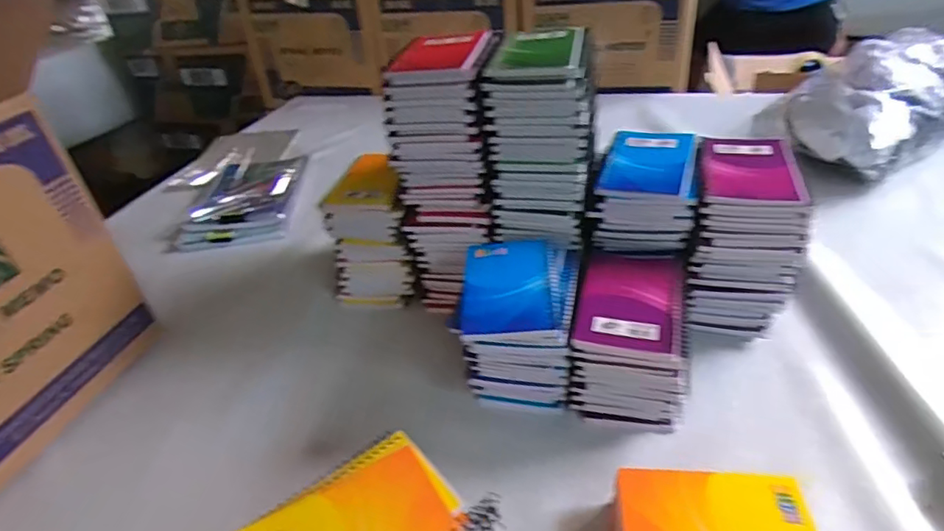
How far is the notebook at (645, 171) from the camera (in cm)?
58.6
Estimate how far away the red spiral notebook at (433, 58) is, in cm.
57.9
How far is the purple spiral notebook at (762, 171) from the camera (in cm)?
55.8
